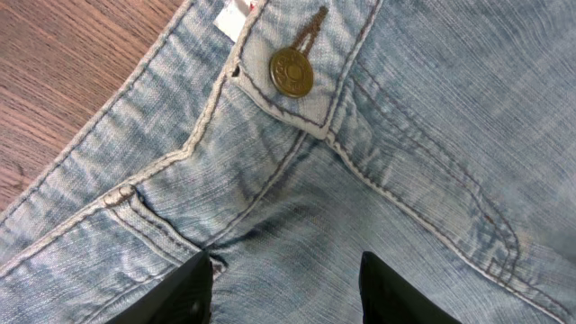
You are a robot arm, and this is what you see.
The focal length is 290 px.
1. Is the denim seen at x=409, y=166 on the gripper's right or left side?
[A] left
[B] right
B
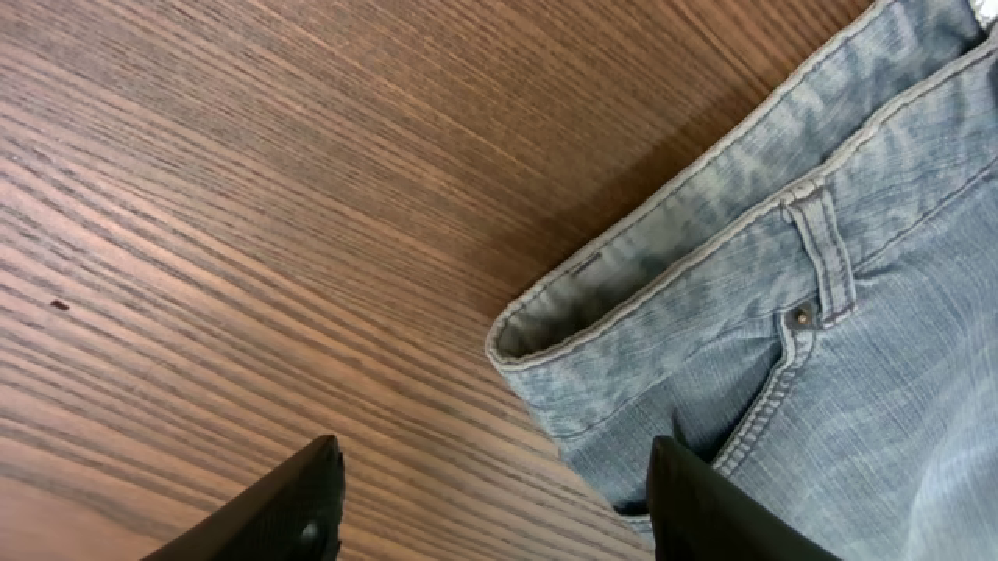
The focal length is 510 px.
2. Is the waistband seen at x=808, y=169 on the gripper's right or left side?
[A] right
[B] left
A
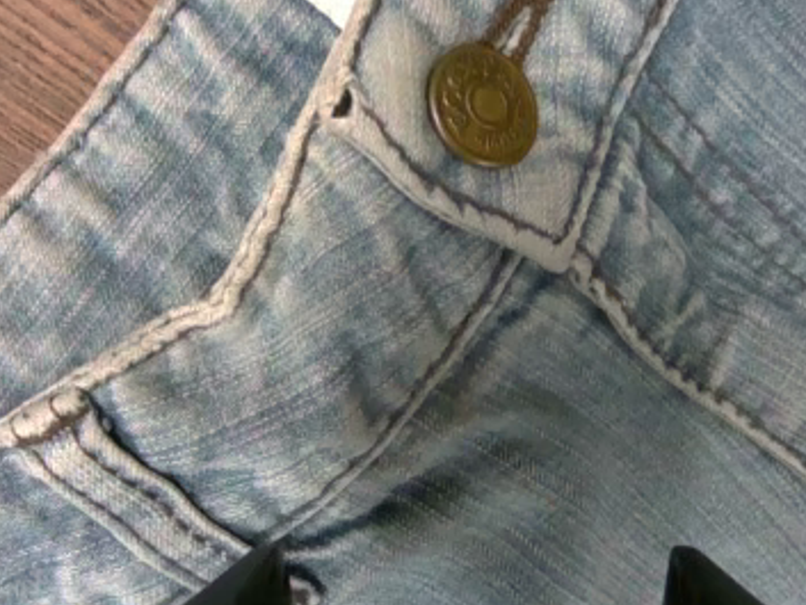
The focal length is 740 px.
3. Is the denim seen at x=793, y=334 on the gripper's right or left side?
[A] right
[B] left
A
